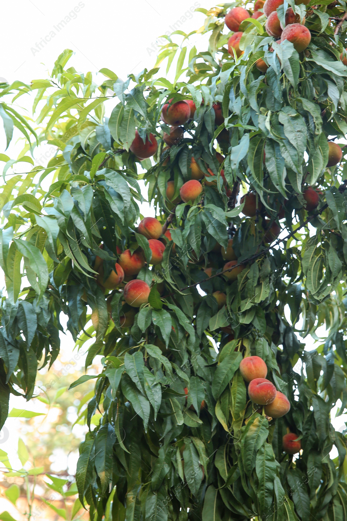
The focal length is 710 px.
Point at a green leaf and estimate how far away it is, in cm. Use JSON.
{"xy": [265, 476], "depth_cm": 150.6}
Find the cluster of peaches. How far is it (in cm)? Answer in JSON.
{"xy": [268, 396], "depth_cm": 162.1}
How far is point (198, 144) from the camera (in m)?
1.848
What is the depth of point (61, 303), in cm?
162.8
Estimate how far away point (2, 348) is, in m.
1.549
